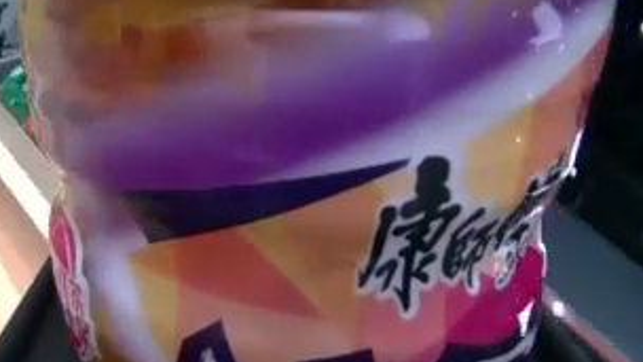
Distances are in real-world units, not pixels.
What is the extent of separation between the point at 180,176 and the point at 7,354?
4.1cm

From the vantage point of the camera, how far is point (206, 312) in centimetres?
6.8

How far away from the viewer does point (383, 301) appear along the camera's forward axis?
68 mm

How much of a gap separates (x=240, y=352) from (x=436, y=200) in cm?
2.4

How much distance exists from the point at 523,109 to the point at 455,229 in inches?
0.49

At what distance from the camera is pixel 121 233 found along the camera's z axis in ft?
0.222

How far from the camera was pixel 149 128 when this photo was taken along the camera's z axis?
0.203ft

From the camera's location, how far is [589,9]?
67 mm

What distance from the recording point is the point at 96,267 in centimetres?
7.1

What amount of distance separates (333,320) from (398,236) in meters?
0.010

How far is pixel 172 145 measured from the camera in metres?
0.062

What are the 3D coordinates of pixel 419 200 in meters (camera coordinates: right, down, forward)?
(0.009, 0.002, 0.066)

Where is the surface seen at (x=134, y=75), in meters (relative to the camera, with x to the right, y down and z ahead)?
(-0.017, -0.009, 0.060)

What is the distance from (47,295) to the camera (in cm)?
9.4

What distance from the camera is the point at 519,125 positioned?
0.220 ft

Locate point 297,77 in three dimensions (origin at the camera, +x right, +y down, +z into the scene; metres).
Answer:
(-0.002, -0.008, 0.059)

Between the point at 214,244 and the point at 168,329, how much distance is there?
1.2 centimetres
